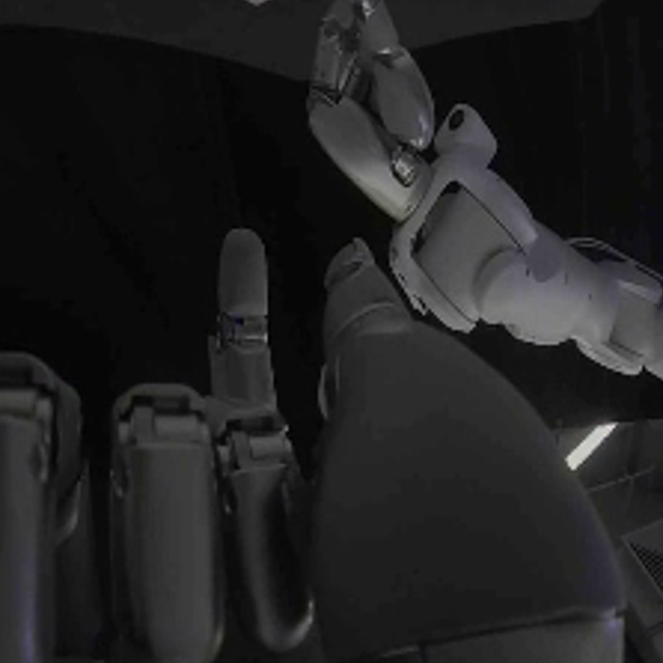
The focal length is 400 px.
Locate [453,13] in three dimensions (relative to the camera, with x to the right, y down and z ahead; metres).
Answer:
(0.202, -0.420, 0.567)

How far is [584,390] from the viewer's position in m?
1.28

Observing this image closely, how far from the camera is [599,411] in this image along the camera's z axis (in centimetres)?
129.2

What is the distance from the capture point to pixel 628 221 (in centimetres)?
118.5

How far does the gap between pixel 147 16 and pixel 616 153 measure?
1456mm

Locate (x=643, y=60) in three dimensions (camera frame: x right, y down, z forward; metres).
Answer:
(1.096, -0.771, 1.041)

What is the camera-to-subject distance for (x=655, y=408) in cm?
125.9

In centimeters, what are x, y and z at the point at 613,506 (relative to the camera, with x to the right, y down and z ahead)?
(203.1, 97.5, 233.7)

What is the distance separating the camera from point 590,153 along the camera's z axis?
1170 mm

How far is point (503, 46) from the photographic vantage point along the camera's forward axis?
3.406 ft

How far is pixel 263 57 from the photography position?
2.024ft

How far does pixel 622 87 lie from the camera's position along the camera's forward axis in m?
1.09

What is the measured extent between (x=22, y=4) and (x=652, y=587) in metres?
3.38

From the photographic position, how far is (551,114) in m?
1.13
